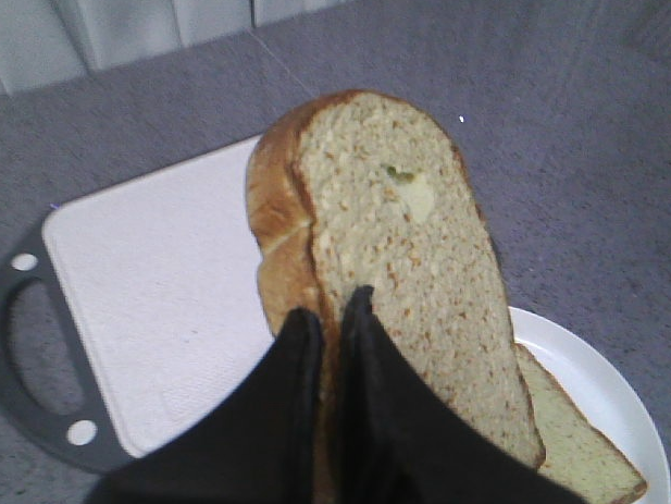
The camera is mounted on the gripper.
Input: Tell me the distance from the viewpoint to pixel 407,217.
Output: 14.1 cm
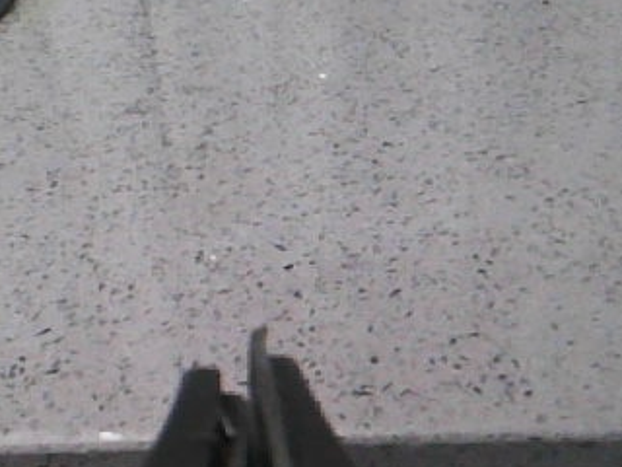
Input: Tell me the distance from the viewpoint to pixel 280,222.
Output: 25.8 cm
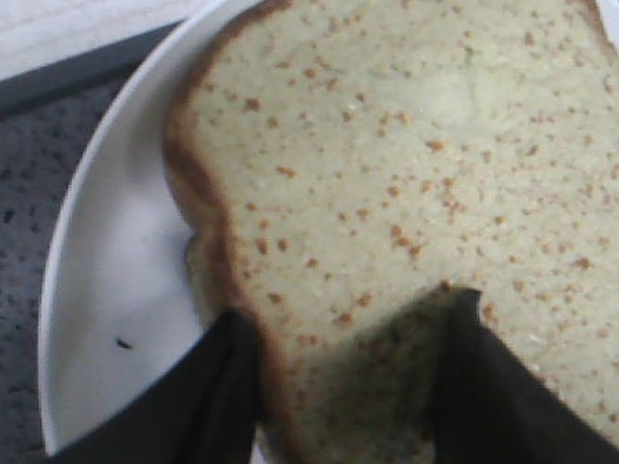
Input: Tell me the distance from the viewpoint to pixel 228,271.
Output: 12.2 cm
